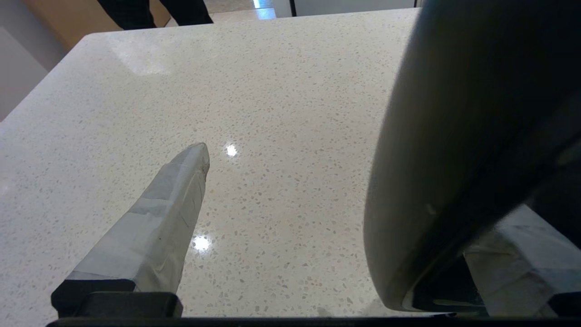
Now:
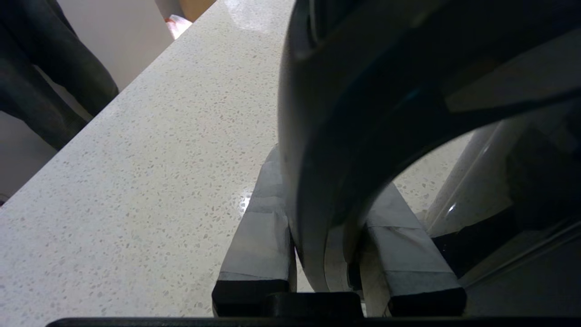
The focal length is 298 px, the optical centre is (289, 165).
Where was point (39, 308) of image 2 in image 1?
out of view
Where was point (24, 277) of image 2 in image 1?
out of view
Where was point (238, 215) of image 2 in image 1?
[53, 287]
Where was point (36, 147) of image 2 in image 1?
out of view
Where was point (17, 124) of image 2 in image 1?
out of view
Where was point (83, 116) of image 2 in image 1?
out of view
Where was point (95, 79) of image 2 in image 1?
out of view
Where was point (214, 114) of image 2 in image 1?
[45, 192]
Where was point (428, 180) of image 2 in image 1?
[217, 214]
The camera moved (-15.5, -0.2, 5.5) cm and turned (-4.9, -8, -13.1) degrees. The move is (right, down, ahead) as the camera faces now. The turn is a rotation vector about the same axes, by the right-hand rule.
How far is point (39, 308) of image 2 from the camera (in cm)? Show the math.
Match in image 1: out of view, so can't triangulate
Depth ~ 24.7 cm
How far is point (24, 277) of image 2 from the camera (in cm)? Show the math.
Match in image 1: out of view, so can't triangulate
Depth ~ 26.5 cm
